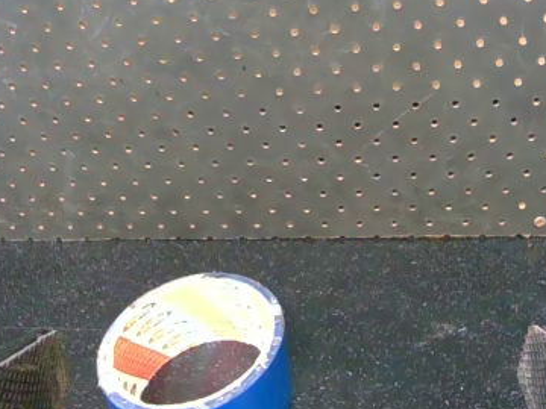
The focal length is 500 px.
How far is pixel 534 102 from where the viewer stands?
30.4 centimetres

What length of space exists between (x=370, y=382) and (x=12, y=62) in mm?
313

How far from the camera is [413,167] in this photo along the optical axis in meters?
0.339

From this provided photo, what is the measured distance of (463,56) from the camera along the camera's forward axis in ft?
0.974

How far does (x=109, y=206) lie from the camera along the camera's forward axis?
0.395 meters

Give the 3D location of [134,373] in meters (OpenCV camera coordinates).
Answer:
(-0.070, 0.085, 0.257)

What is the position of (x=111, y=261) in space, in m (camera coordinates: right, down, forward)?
(-0.123, 0.043, 0.387)

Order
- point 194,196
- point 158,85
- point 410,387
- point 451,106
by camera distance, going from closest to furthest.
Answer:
point 410,387
point 451,106
point 158,85
point 194,196

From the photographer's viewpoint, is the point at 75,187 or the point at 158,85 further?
the point at 75,187

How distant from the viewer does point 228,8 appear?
0.305 m

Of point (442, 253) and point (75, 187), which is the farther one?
point (75, 187)

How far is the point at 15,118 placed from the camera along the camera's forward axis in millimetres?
369

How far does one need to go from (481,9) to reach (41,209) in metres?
0.353

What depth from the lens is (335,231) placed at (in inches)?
14.72

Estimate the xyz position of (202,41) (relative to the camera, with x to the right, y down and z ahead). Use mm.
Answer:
(-45, -105, 318)

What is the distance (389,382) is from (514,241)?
155mm

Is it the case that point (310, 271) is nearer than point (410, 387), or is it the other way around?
point (410, 387)

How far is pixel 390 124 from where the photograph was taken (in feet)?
1.070

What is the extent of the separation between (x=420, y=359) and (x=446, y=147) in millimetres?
139

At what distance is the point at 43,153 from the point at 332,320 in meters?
0.248

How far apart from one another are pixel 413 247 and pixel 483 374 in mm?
113

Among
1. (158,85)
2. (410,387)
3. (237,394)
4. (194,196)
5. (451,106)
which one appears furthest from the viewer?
(194,196)

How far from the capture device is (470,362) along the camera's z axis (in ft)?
0.885
